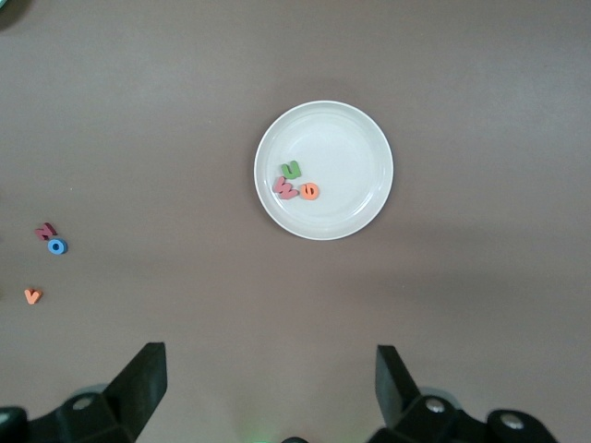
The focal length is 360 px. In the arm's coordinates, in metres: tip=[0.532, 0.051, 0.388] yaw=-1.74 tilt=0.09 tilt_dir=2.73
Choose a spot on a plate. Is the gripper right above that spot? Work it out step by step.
Plate: pixel (339, 148)
Spot straight below the gripper: (293, 209)
Gap right in the picture ≈ 0.068 m
Gap up in the picture ≈ 0.091 m
Picture right, in the arm's axes = (cos(yaw), sin(yaw)) = (cos(-1.74), sin(-1.74)) = (-0.168, -0.986)
Picture up, in the arm's axes = (-sin(yaw), cos(yaw)) = (0.986, -0.168)
Move = gap right · picture right + gap up · picture up = 0.068 · (-0.168, -0.986) + 0.091 · (0.986, -0.168) = (0.078, -0.082) m
Target = tip + move = (0.532, 0.051) + (0.078, -0.082) = (0.610, -0.031) m
Distance to move = √(0.078² + (-0.082)²) = 0.113 m
Lined up (within 0.02 m)? 0.113 ≥ 0.02, so no
